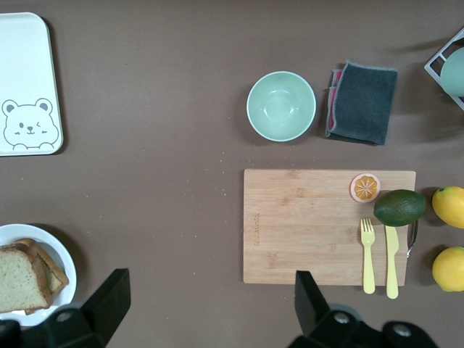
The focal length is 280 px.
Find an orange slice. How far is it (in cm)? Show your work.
Pixel: (365, 186)
Opposite edges: (350, 188), (380, 188)
Span in pixels = 380 − 350 = 30 px
True span ≈ 5.6 cm
Depth = focal length × true span ÷ span in pixels = 280 × 5.6 ÷ 30 = 52.3 cm
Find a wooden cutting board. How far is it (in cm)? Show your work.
Pixel: (301, 215)
Opposite edges: (328, 284), (329, 170)
Span in pixels = √((329 − 328)² + (284 − 170)²) = 114 px
True span ≈ 23.6 cm
Depth = focal length × true span ÷ span in pixels = 280 × 23.6 ÷ 114 = 58.0 cm
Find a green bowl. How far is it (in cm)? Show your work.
Pixel: (280, 103)
Opposite edges: (281, 71), (281, 141)
Span in pixels = 141 − 71 = 70 px
True span ≈ 12.1 cm
Depth = focal length × true span ÷ span in pixels = 280 × 12.1 ÷ 70 = 48.4 cm
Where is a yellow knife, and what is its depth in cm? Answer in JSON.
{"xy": [390, 231], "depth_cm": 54.9}
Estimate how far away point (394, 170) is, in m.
0.542
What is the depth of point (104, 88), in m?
0.552
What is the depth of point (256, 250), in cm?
57.0
